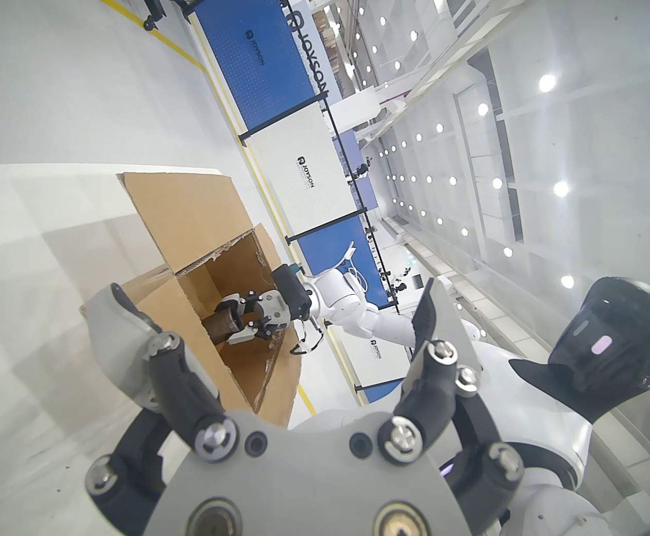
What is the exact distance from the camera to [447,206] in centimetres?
696.4

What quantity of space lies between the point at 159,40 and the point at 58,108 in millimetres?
1626

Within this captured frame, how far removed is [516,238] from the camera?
5297 millimetres

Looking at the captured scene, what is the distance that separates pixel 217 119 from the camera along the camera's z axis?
2.570 meters

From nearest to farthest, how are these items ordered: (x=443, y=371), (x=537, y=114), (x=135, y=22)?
(x=443, y=371)
(x=135, y=22)
(x=537, y=114)

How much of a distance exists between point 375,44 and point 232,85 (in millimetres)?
5617

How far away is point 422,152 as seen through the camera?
7105 mm

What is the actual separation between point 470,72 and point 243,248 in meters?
6.541

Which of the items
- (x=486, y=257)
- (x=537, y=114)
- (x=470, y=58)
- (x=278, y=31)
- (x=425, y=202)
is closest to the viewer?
(x=278, y=31)

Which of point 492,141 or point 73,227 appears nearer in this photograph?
point 73,227

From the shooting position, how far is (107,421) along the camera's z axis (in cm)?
27.1

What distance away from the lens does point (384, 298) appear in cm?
360.3

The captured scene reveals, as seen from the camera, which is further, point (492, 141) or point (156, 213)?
point (492, 141)

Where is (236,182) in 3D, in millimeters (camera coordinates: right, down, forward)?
(-927, -897, 2511)

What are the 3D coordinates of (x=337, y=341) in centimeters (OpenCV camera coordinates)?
(18.8, 111.7, 370.5)

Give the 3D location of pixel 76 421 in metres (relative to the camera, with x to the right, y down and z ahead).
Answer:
(-0.286, 0.177, 0.241)

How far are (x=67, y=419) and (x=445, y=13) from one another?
6.821 meters

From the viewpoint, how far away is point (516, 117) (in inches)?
172.88

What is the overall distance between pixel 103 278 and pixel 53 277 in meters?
0.066

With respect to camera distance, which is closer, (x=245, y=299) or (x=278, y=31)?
(x=245, y=299)

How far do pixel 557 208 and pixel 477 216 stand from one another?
1787mm

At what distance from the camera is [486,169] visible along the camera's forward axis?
17.537ft

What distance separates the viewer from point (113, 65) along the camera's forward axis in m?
1.303
